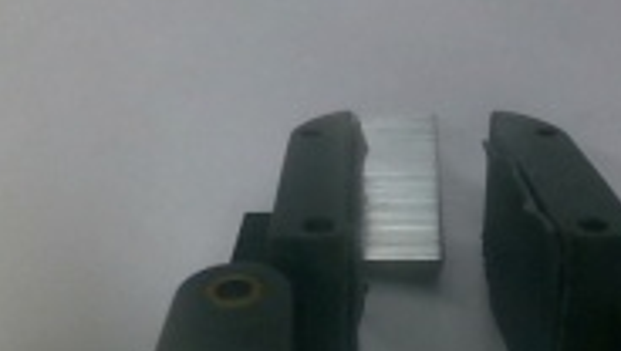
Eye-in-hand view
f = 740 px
1. Distance of point (190, 96) from the lens, in millimeters? Leave out the unit.
127
2. What's the camera's distance to point (190, 305), in millimeters? Leave out the unit.
66
3. Out of point (372, 305) and point (440, 25), which one is the farther away?
point (440, 25)
4. Estimate, in the real 3D scene, the distance from point (224, 194) to point (440, 25). Give it in millimeters. Leave out the unit.
48
5. Compute the depth of point (160, 123) in camera coordinates. Give it in millimeters. Leave out the unit.
125
6. Point (224, 194) — depth, in millimeters? Leave out the unit.
118
7. How far off is point (372, 305) from point (160, 123), in millimeters? Leave out the unit.
47
8. How far away from the viewer does point (534, 65) sit, in millimeters? Leave out the unit.
124
